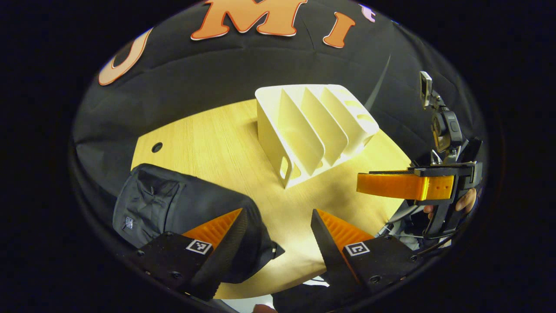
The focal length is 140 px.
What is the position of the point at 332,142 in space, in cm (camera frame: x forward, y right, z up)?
(37.3, 15.6, 5.4)

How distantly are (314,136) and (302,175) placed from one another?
136 millimetres

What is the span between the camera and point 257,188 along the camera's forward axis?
1.130 feet

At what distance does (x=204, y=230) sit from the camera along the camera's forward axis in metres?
0.09

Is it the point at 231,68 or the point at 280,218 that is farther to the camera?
the point at 231,68

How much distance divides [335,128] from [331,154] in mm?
92

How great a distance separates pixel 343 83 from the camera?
580mm

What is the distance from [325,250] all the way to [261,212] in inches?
9.58

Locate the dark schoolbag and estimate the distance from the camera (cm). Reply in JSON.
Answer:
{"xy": [173, 208], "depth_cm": 25.1}

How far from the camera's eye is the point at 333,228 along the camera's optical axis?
3.82 inches

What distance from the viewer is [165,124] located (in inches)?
18.10

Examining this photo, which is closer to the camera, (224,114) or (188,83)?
(188,83)

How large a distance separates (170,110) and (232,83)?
0.29m

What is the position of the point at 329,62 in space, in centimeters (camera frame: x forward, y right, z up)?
(46.9, 24.3, 51.5)

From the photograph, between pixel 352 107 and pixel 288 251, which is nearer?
pixel 288 251

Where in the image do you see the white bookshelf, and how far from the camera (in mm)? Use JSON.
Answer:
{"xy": [312, 131], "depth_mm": 300}

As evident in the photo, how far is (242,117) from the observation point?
51.7cm

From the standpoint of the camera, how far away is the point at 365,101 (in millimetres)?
745

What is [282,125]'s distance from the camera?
17.08 inches
